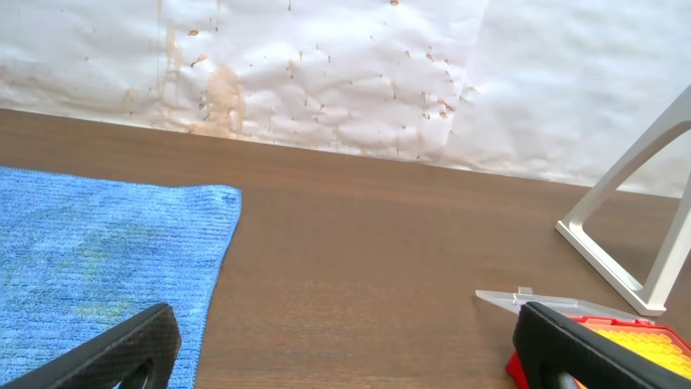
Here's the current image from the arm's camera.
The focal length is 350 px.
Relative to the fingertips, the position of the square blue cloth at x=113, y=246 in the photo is higher.
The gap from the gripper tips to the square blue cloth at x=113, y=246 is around 0.32 metres.
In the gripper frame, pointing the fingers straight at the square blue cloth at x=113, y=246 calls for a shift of 0.23 metres left and 0.12 metres down.
